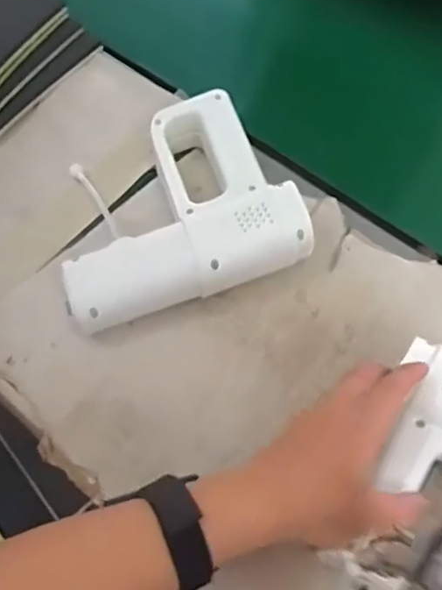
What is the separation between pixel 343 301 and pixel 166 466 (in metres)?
0.21

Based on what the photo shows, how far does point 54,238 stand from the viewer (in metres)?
0.57

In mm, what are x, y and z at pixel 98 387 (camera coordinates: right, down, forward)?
(-100, 75, 506)

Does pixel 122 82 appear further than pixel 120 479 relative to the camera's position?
Yes

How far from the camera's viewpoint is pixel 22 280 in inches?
21.85

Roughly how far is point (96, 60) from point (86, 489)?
0.47m

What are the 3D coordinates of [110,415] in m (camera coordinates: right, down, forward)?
(-0.089, 0.097, 0.501)

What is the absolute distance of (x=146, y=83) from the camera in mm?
698

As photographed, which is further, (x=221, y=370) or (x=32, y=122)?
(x=32, y=122)

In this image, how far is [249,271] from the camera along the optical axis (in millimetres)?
523

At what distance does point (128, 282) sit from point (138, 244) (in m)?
0.04

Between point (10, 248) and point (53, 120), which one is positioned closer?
point (10, 248)

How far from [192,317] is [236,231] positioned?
8.5 cm

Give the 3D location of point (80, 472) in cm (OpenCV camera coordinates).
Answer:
(-10.9, 13.6, 48.0)

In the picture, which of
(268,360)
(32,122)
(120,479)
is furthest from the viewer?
(32,122)

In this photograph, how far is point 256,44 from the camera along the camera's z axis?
76.8 centimetres

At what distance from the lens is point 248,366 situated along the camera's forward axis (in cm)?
53.1

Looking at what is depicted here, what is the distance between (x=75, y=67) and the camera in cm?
68.0

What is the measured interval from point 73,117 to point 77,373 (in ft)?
0.96

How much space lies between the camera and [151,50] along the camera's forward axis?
2.372ft

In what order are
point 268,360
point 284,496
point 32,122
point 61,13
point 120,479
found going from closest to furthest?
point 284,496
point 120,479
point 268,360
point 32,122
point 61,13

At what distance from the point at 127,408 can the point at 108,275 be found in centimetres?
10.8

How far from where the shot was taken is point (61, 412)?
0.49 m
